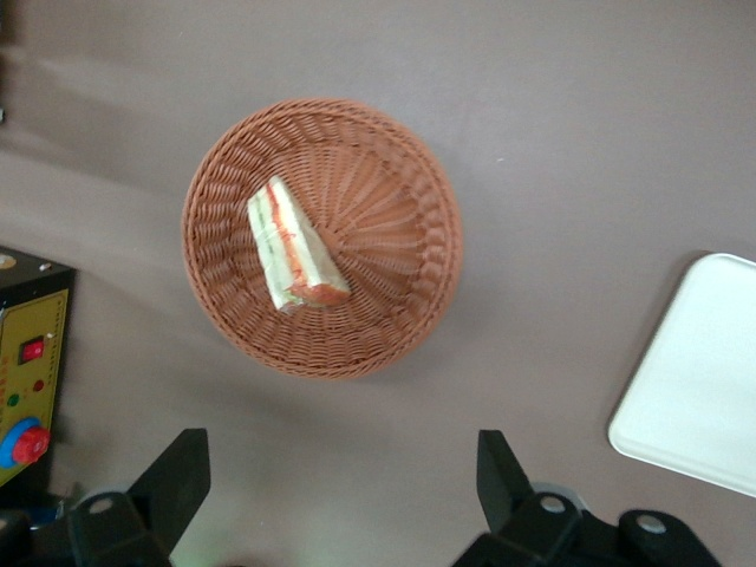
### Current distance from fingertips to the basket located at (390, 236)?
Distance is 14.3 in.

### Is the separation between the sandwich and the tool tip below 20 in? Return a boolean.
True

